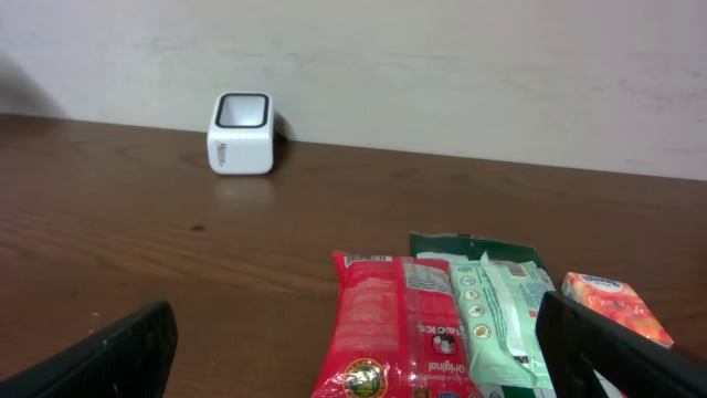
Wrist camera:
Operator: Would a gripper moving from the white barcode scanner at (x=239, y=137) to the pale green packet at (x=502, y=287) need to go rightward in the frame?
Options: no | yes
Robot: yes
Operator: Relative to the pale green packet at (x=502, y=287), does the white barcode scanner at (x=239, y=137) belong to the background or the foreground of the shot?
Options: the foreground | the background
Robot: the background
Operator: Suppose the camera faces due south. Is the white barcode scanner at (x=239, y=137) on the west or east side of the pale green packet at (x=502, y=287)?
Options: west | east
Robot: east
